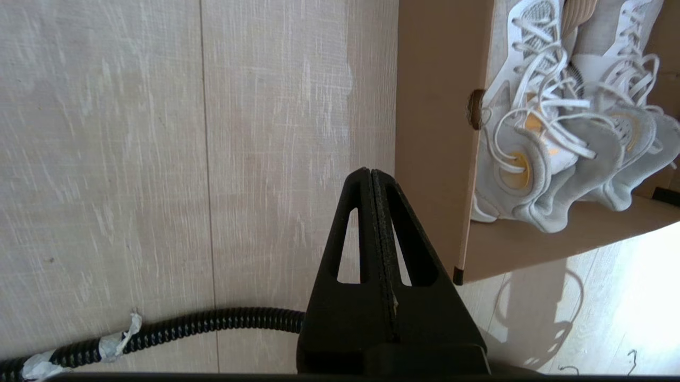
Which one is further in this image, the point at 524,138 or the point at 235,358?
the point at 235,358

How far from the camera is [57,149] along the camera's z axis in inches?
10.54

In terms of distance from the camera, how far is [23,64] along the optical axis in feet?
0.799

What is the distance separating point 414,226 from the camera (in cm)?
10.0

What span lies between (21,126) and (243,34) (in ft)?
0.588

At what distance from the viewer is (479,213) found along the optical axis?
1.216 ft

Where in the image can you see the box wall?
(433, 133)

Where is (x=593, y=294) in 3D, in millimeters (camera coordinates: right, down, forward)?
(458, 182, 612)

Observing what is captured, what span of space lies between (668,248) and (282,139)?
2.516 feet

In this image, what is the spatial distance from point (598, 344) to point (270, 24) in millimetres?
838

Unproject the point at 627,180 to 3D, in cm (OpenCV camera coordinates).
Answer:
(29.3, -1.3, 34.5)

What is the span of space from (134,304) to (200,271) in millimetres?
68

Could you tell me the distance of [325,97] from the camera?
325mm

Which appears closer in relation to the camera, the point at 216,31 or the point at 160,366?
the point at 216,31

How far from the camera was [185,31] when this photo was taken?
0.883 feet

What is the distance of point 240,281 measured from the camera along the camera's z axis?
0.362m

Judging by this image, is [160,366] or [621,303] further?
[621,303]

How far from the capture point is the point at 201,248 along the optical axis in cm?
33.6
